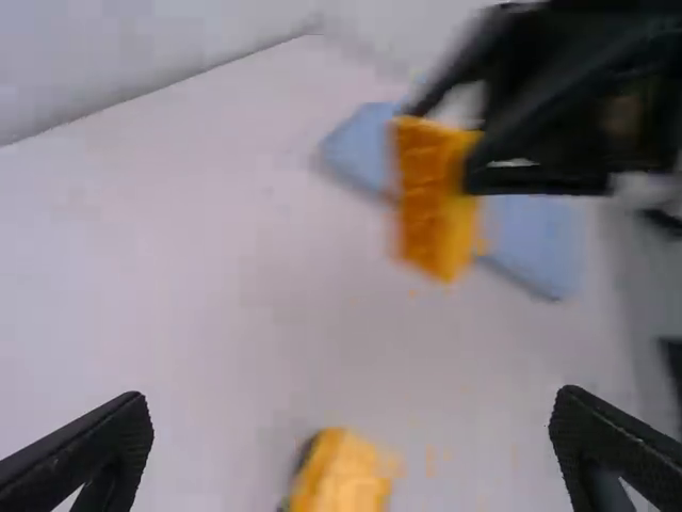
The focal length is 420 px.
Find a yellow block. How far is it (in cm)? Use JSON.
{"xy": [439, 237], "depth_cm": 15.3}
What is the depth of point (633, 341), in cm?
51.5
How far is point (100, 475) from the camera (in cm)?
8.0
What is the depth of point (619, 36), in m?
0.137
